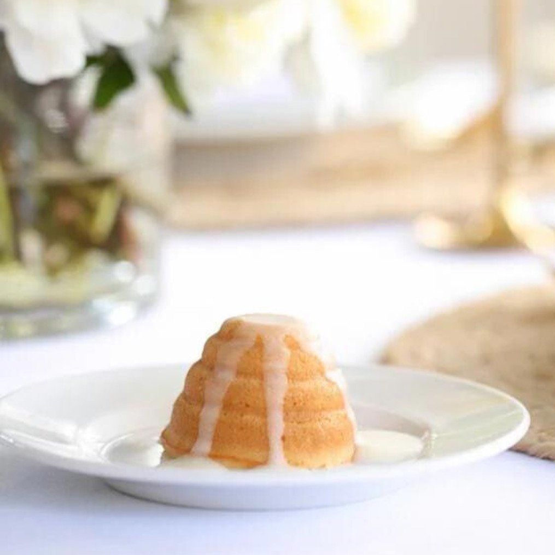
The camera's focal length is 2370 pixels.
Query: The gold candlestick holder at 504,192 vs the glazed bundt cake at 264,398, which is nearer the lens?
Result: The glazed bundt cake.
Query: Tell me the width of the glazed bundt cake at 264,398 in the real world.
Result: 2.4 in.
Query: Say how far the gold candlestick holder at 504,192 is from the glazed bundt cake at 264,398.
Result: 22.9 in.
